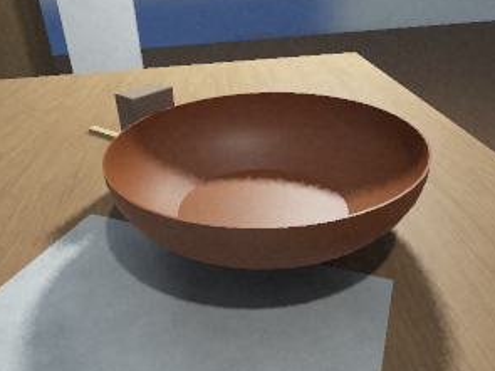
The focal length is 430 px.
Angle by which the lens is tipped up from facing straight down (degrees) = 61
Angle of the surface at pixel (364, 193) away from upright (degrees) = 58
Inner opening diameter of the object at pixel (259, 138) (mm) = 205
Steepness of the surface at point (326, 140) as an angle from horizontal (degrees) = 47
